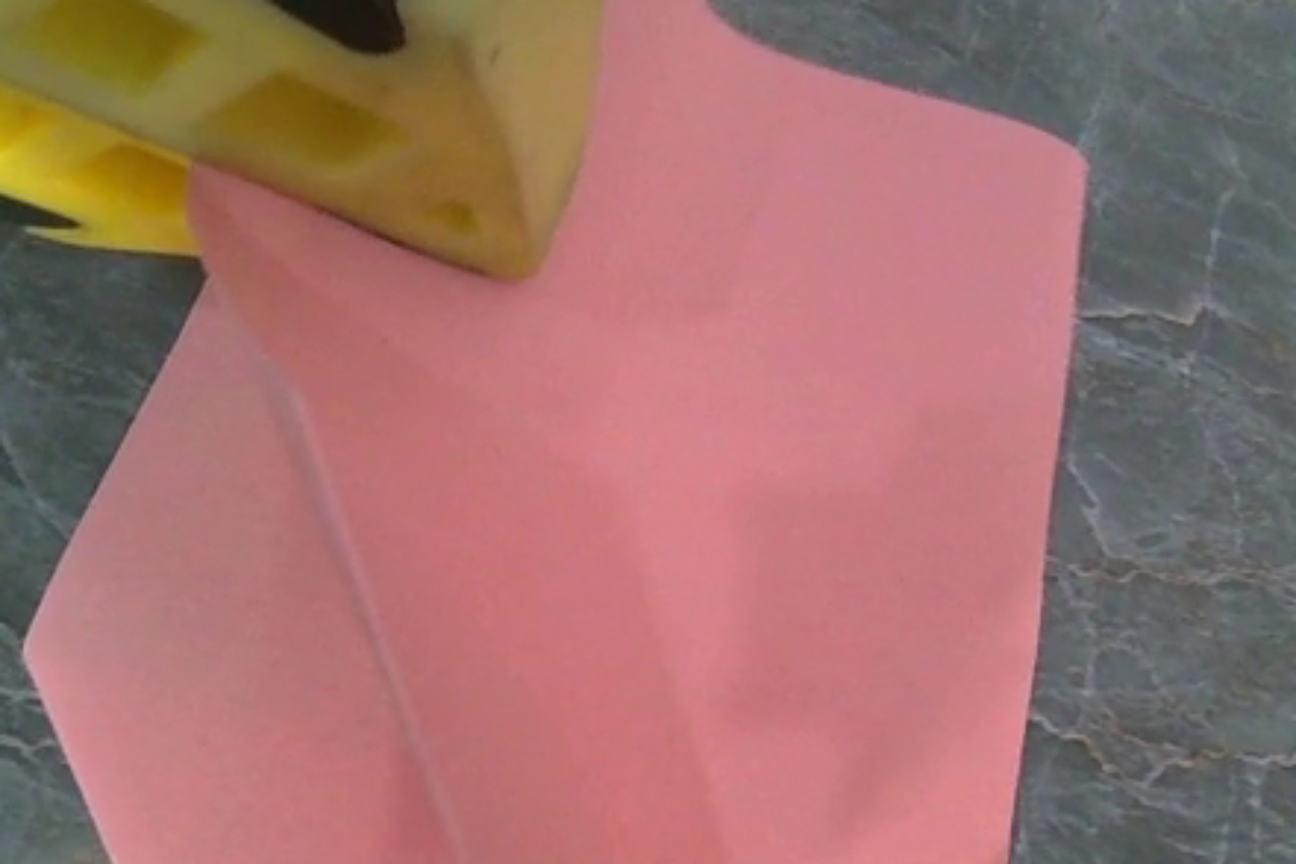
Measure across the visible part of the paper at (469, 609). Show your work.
Physical size ≈ 10.3 cm
Edge pixels: (49, 596), (1036, 628)
Apparent size = sqrt((1036 - 49)^2 + (628 - 596)^2) = 988 px
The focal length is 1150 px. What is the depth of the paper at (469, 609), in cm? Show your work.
Depth = focal length * physical size / apparent size = 1150 * 10.3 / 988 = 12.0 cm
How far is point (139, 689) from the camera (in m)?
0.110
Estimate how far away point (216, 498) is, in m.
0.118
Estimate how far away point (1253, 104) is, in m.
0.164
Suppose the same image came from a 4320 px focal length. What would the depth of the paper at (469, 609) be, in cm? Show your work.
Depth = focal length * physical size / apparent size = 4320 * 10.3 / 988 = 45.0 cm
